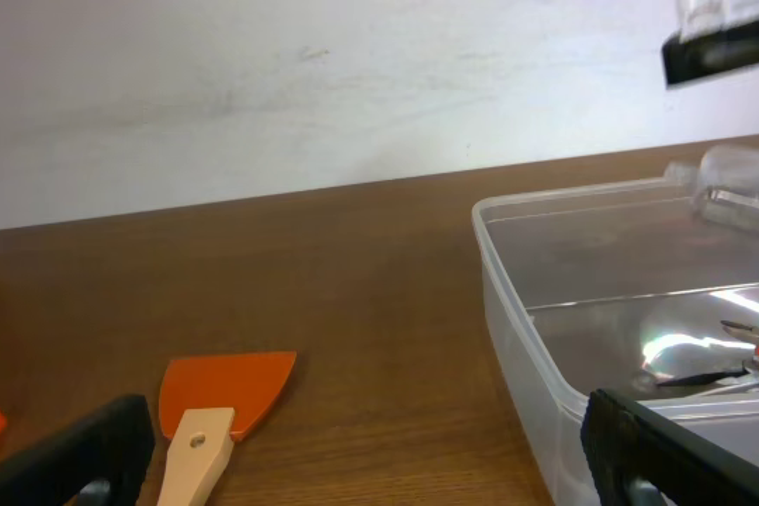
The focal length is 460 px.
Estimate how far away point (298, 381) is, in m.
0.33
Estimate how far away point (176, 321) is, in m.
0.41
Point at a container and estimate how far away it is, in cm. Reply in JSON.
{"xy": [617, 276], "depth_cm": 35.3}
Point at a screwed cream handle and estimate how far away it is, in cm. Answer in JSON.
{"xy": [198, 451], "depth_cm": 27.0}
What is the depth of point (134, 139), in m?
0.58
